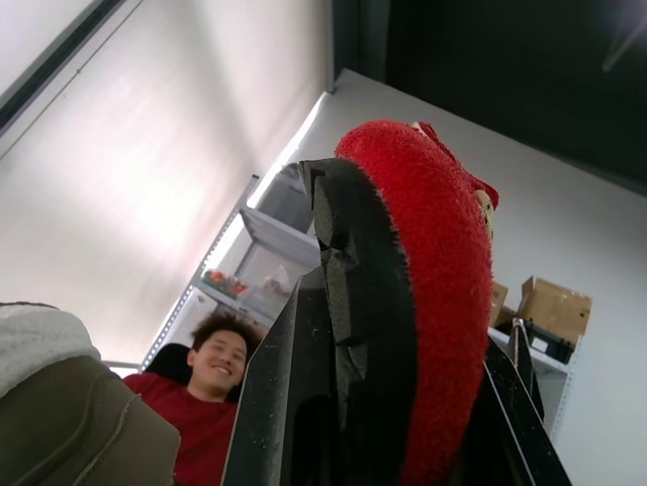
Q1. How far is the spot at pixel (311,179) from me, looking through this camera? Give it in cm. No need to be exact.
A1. That's 7 cm.

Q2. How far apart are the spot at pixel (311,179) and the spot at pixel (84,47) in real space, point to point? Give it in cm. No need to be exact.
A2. Around 122 cm.

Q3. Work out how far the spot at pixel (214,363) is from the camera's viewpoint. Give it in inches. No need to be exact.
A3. About 50 in from the camera.

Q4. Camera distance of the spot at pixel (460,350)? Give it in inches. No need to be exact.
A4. It's about 2 in away.

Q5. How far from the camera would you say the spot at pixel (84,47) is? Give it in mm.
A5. The camera is 1006 mm from the spot at pixel (84,47).

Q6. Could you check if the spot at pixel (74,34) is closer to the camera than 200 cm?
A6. yep

